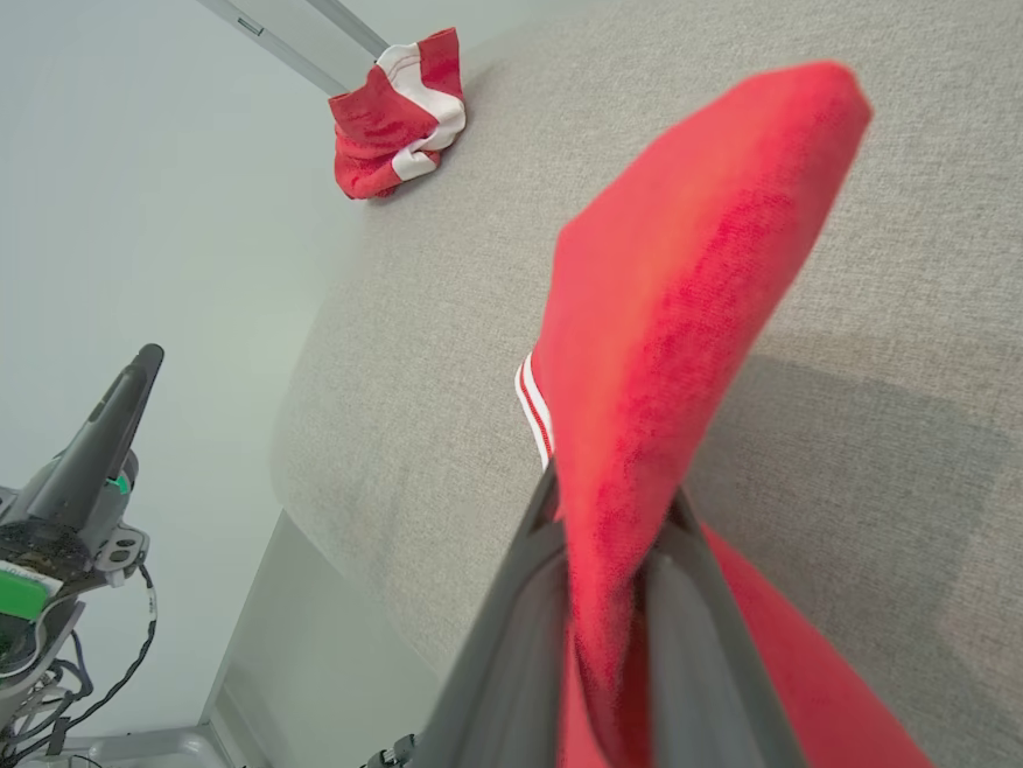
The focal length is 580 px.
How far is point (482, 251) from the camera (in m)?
0.386
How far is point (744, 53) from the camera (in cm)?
29.3
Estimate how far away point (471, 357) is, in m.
0.362
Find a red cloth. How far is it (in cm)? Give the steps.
Location: (397, 119)
Edge pixels: (335, 120), (463, 108)
Span in pixels = √((463 − 335)² + (120 − 108)²) = 129 px
Actual span ≈ 9.8 cm
Distance = focal length × actual span ÷ span in pixels = 580 × 9.8 ÷ 129 = 44.1 cm
